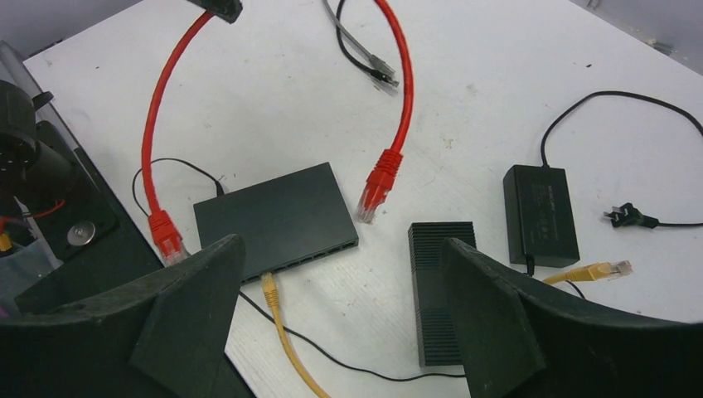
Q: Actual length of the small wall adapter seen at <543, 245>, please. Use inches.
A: 4.3 inches
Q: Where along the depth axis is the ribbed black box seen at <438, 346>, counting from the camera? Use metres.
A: 0.329 metres
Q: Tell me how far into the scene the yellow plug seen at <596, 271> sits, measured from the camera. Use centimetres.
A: 25.2 centimetres
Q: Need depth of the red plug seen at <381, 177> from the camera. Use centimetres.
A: 19.1 centimetres
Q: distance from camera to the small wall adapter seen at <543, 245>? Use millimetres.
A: 360 millimetres
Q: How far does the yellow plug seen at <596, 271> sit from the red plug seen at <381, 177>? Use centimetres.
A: 18.0 centimetres
